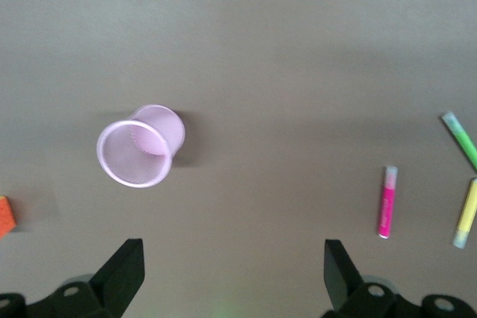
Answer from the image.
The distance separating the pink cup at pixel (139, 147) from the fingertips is three hundred fifty-two millimetres.
